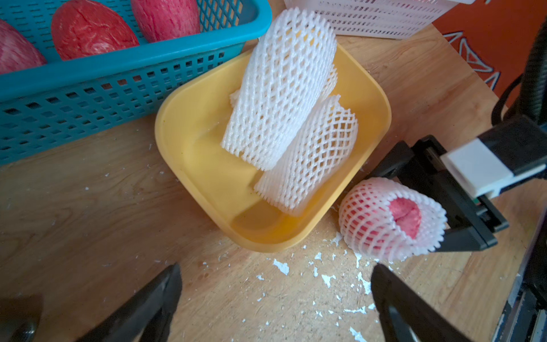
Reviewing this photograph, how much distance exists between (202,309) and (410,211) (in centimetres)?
21.5

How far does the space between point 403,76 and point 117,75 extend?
1.467 feet

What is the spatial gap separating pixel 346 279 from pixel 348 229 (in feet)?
0.21

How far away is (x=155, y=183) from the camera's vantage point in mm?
199

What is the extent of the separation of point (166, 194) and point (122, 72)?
11.0 centimetres

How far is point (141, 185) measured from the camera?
0.19 metres

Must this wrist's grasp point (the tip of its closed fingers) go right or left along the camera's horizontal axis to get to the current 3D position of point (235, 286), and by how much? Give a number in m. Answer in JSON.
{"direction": "left", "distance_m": 0.041}

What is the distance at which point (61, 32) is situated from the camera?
15.6 cm

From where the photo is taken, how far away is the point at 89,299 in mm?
158

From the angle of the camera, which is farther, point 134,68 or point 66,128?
point 66,128

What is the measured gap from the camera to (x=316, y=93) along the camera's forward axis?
0.627 feet

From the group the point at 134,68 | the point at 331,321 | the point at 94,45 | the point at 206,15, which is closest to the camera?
the point at 134,68

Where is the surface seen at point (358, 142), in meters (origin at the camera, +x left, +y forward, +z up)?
(-0.100, 0.236, 0.026)

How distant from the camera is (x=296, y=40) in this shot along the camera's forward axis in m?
0.17

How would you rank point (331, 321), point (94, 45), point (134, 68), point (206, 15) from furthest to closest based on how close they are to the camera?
point (206, 15)
point (331, 321)
point (94, 45)
point (134, 68)

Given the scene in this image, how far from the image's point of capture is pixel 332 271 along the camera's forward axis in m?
0.22

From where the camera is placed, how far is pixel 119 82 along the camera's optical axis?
14.2cm

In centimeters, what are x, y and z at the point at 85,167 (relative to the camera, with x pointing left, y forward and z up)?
(18.7, 18.6, -0.2)

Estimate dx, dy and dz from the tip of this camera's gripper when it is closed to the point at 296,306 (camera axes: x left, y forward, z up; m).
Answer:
(-0.020, 0.101, -0.085)

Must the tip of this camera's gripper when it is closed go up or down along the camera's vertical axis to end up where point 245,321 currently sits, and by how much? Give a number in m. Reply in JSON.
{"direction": "down", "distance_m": 0.088}

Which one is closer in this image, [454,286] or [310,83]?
[310,83]

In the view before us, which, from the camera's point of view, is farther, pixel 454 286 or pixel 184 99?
pixel 454 286

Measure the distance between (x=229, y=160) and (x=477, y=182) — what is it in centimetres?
23.2

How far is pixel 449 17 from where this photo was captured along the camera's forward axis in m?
0.52

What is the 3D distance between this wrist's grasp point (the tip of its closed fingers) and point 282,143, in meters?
0.12

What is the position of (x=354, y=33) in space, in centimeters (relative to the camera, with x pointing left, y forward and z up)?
(-14.4, 35.7, 23.0)

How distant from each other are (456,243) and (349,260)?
0.10 metres
